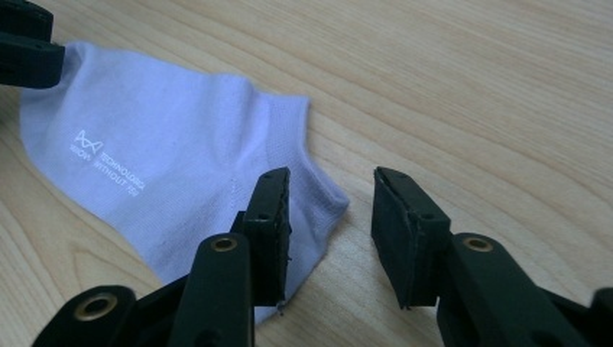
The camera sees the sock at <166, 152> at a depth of 0.14 m.
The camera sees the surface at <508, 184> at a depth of 0.11 m.
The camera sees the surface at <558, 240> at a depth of 0.10 m.
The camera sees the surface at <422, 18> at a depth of 0.15 m.
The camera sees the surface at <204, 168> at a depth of 0.13 m.
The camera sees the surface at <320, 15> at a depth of 0.17 m.
